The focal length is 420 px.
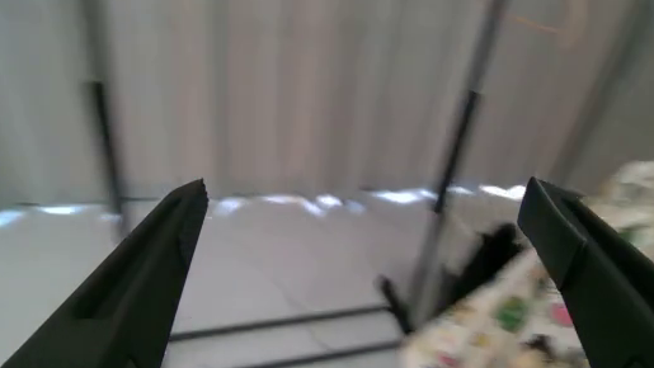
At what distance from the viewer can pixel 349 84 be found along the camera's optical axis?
1552mm

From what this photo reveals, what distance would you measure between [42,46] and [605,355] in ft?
4.992

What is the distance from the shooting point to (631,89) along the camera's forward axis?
5.007ft

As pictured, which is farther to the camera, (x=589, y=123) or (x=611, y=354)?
(x=589, y=123)

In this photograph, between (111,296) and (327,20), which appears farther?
(327,20)

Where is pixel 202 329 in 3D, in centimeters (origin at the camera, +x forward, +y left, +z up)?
(113.6, 34.8, -41.0)

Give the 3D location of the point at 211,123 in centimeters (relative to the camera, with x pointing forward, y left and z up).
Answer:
(151.0, 41.8, 21.7)

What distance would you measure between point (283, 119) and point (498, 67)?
35.61 inches

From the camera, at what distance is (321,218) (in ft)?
5.446

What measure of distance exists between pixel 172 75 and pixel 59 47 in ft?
1.060

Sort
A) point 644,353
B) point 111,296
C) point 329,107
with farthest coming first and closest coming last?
point 329,107
point 111,296
point 644,353

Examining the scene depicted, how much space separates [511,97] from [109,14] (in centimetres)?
154.6

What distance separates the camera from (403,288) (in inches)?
53.77

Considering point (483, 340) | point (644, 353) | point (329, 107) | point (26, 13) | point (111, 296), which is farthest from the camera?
point (329, 107)

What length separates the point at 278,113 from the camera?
5.123 ft

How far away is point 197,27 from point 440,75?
91.4cm

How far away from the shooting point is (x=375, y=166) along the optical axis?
1809 mm

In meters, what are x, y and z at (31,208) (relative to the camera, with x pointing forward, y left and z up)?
(1.501, 1.083, -0.092)

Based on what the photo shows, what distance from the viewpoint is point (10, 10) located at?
3.862 feet

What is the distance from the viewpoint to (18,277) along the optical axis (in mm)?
1225

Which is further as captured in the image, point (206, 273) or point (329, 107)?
point (329, 107)

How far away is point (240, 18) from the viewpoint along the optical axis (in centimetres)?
135.0

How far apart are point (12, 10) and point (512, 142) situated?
6.344ft
